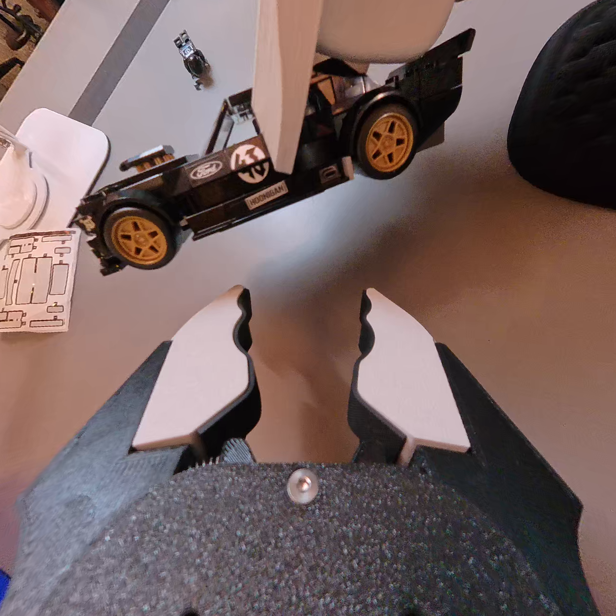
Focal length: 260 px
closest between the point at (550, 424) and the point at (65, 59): the point at (550, 424)
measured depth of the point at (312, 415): 0.178 metres
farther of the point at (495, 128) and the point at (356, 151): the point at (495, 128)
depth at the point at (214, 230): 0.104 metres
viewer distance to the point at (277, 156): 0.089 metres
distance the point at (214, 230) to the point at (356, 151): 0.062 metres
